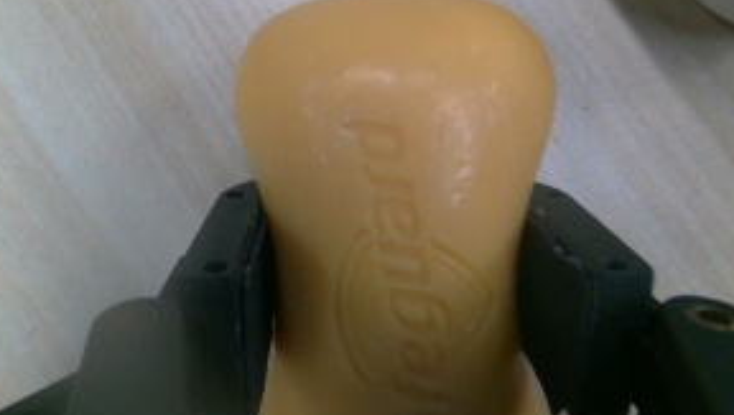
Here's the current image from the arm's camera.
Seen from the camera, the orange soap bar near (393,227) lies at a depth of 6.9 centimetres.
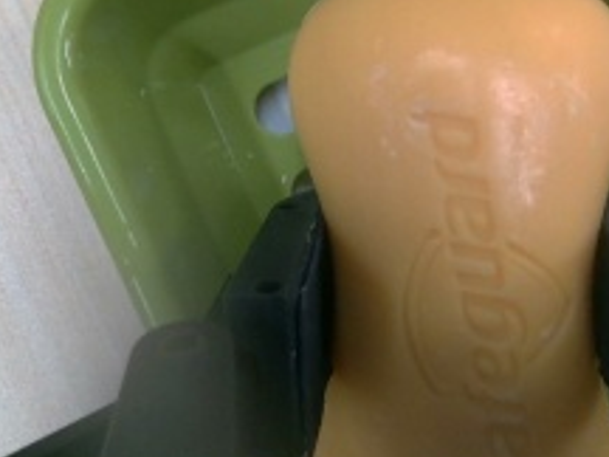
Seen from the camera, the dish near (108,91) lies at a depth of 9.8 centimetres.
